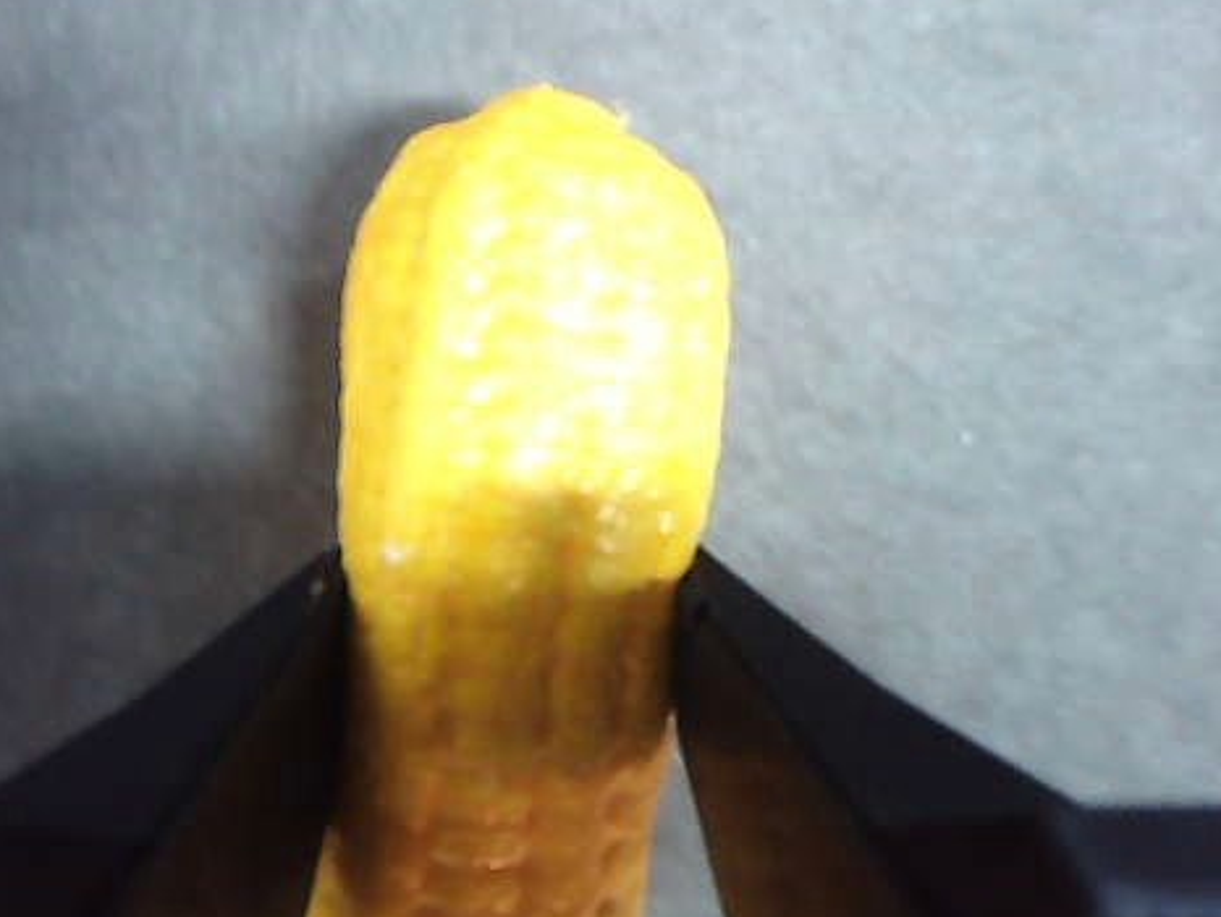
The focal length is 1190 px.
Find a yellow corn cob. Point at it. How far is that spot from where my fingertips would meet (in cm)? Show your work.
Where the fingertips would meet: at (509, 586), depth ~ 13.3 cm
Yellow corn cob: at (538, 271), depth ~ 11.4 cm
Ahead = object depth - fingertip depth = 11.4 - 13.3 = -1.9 cm
Right of the fingertips ~ 0.3 cm
Down from the fingertips ~ -3.4 cm
Distance = sqrt(ahead**2 + right**2 + down**2) = sqrt((-1.9)**2 + 0.3**2 + (-3.4)**2) = 3.9 cm
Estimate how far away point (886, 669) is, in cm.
11.9
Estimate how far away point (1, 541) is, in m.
0.150
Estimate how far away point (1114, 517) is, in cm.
15.8
